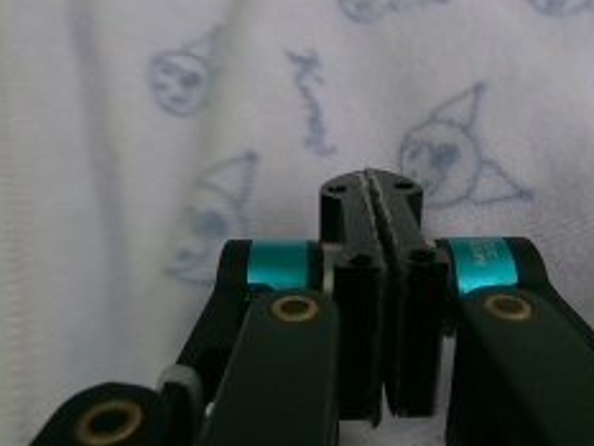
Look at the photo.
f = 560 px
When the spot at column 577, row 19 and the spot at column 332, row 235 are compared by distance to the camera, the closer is the spot at column 332, row 235.
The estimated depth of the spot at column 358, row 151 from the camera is 0.135 metres.
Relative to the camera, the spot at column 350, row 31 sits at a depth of 0.158 metres.
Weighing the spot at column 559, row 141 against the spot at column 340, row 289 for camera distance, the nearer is the spot at column 340, row 289.
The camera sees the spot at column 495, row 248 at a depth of 0.084 metres.
